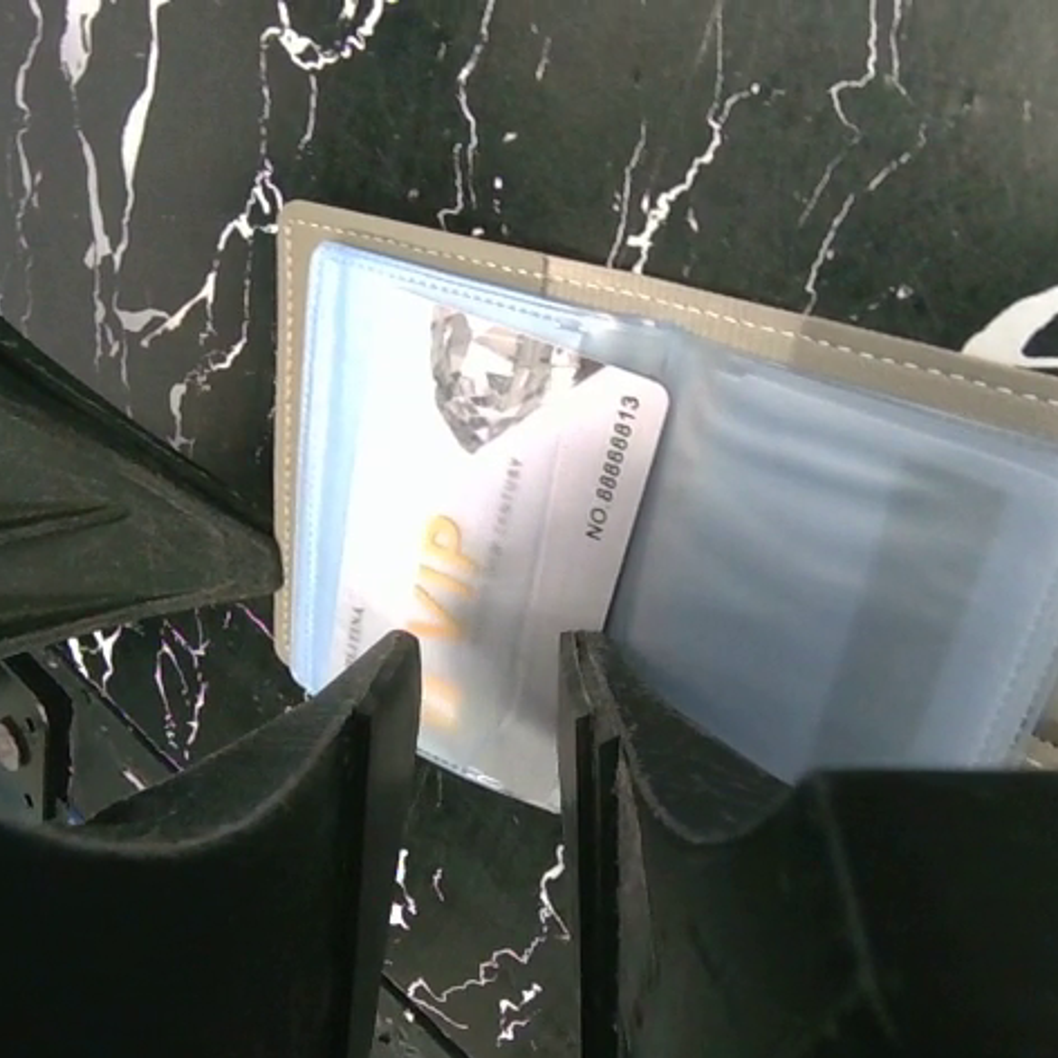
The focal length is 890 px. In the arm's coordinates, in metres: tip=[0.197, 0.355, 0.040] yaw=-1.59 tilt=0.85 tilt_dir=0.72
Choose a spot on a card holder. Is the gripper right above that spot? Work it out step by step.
Card holder: at (908, 554)
Spot straight below the gripper: (518, 629)
Offset right in the image ≈ 0.063 m
Offset up in the image ≈ 0.027 m
Image right, in the arm's axes = (cos(yaw), sin(yaw)) = (cos(-1.59), sin(-1.59)) = (-0.019, -1.000)
Image up, in the arm's axes = (-sin(yaw), cos(yaw)) = (1.000, -0.019)
Move = offset right × image right + offset up × image up = 0.063 × (-0.019, -1.000) + 0.027 × (1.000, -0.019) = (0.026, -0.064) m
New position = tip + move = (0.197, 0.355) + (0.026, -0.064) = (0.223, 0.291) m
Distance to move = √(0.026² + (-0.064)²) = 0.069 m
Lined up (within 0.02 m)? 0.069 ≥ 0.02, so no
